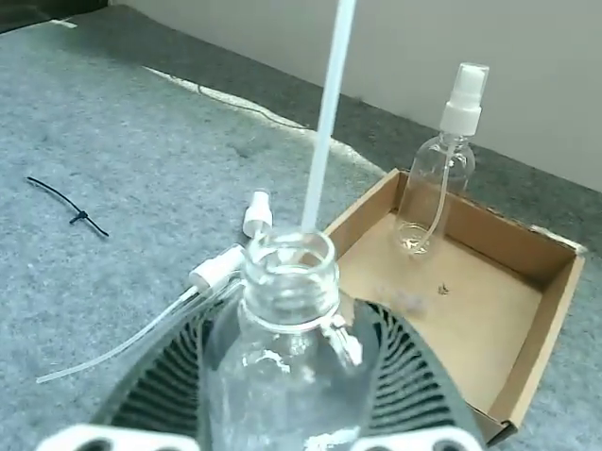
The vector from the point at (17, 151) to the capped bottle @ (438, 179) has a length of 379 mm.
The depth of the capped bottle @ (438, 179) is 289 mm.
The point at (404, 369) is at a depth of 92 mm.
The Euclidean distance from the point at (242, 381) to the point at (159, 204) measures 293 mm.
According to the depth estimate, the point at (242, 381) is 97 mm from the camera.
